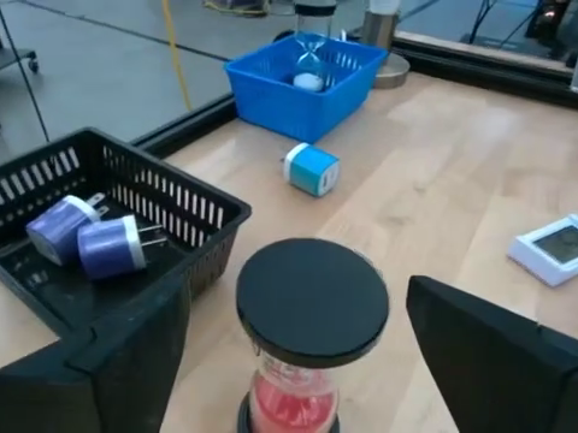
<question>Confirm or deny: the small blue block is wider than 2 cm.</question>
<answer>yes</answer>
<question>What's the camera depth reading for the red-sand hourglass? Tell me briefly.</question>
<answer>Roughly 11.2 cm.</answer>
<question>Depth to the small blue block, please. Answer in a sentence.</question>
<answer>That's 29.7 cm.</answer>
